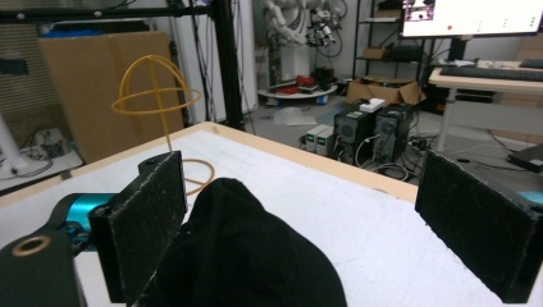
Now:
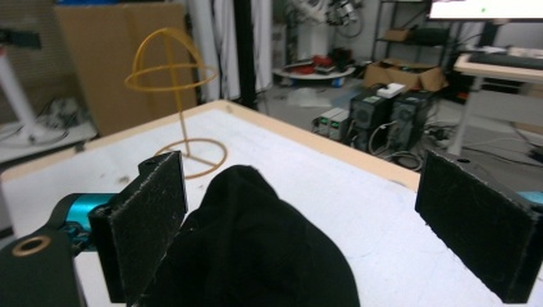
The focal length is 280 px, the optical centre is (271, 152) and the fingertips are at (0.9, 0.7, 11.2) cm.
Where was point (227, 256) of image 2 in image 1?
[214, 262]
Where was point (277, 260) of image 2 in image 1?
[261, 263]
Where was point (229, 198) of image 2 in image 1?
[214, 208]
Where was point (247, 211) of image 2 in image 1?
[232, 219]
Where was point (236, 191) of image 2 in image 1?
[220, 200]
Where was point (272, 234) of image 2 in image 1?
[256, 239]
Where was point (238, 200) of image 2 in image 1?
[223, 209]
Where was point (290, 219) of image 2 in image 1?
[273, 226]
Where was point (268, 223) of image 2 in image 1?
[252, 229]
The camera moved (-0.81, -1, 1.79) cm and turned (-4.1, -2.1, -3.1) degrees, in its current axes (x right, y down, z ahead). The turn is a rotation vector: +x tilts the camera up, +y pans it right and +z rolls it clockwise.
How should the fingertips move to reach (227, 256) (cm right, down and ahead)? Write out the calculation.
In image 1: (214, 262)
Lens distortion: small
Corrected for the turn = (214, 262) rotated by (4.1, 2.1, 3.1) degrees = (221, 236)
Disparity in y = 236 − 256 = -20 px
Pixels from centre = 236 − 152 = 84 px
Depth = (focal length × move down − pixels from centre × move ahead) ÷ disparity = (280 × (-1) − 84 × 1.79) ÷ (-20) = (-280 − 150.36) ÷ (-20) = -430.36 ÷ (-20) = 21.5 cm
Right of the camera = (x − centre x) × depth ÷ focal length = (227 − 271) × 21.5 ÷ 280 = -3.4 cm
Down from the camera = (y − centre y) × depth ÷ focal length = (256 − 152) × 21.5 ÷ 280 = 8.0 cm
Offset = (right, down, depth) − fingertips = (-3.4, 8.0, 21.5) − (0.9, 0.7, 11.2) = (-4.3, 7.3, 10.3) cm
Between the fingers? no
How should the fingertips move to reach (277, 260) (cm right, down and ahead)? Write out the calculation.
In image 1: (261, 263)
Lens distortion: small
Corrected for the turn = (261, 263) rotated by (4.1, 2.1, 3.1) degrees = (266, 240)
Disparity in y = 240 − 260 = -20 px
Pixels from centre = 240 − 152 = 88 px
Depth = (focal length × move down − pixels from centre × move ahead) ÷ disparity = (280 × (-1) − 88 × 1.79) ÷ (-20) = (-280 − 157.52) ÷ (-20) = -437.52 ÷ (-20) = 21.9 cm
Right of the camera = (x − centre x) × depth ÷ focal length = (277 − 271) × 21.9 ÷ 280 = 0.5 cm
Down from the camera = (y − centre y) × depth ÷ focal length = (260 − 152) × 21.9 ÷ 280 = 8.4 cm
Offset = (right, down, depth) − fingertips = (0.5, 8.4, 21.9) − (0.9, 0.7, 11.2) = (-0.4, 7.7, 10.7) cm
Between the fingers? no
